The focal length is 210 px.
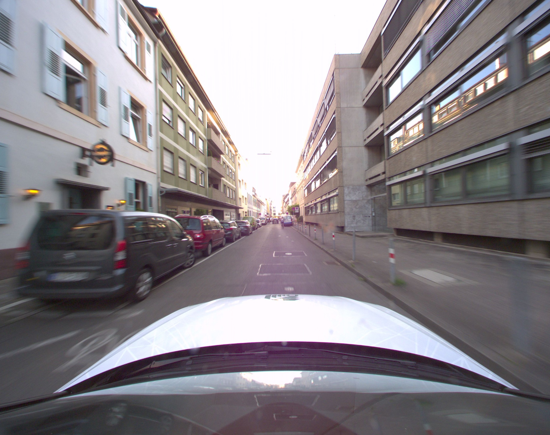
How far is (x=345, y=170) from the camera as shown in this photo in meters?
16.0

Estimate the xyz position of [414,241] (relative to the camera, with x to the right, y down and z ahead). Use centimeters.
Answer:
(671, 122, 1016)

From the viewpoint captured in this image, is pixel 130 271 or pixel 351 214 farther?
pixel 351 214

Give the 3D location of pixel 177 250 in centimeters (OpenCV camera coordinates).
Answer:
(-281, 94, 570)

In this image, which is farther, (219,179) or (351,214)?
(219,179)

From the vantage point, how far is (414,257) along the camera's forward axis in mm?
6712

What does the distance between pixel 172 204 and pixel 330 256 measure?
409 inches

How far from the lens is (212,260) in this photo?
8.03 m

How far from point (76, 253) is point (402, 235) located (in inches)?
532

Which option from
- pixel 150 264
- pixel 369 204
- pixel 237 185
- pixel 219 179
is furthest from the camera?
pixel 237 185

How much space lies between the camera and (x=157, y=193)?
11.6 metres

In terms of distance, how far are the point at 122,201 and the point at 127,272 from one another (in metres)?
6.62

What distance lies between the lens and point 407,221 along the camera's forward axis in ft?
35.5

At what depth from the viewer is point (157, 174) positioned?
11613mm

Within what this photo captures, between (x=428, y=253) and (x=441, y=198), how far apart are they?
298 cm

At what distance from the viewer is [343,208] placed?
15.9m

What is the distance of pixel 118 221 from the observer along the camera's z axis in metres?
3.66

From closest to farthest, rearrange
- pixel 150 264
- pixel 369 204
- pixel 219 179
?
pixel 150 264 → pixel 369 204 → pixel 219 179

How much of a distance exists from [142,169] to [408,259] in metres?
12.1

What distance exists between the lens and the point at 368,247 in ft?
30.9

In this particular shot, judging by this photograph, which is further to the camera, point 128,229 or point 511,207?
point 511,207

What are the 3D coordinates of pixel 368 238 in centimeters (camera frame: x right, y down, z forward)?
(543, 132, 1244)

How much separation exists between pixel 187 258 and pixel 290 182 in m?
68.8
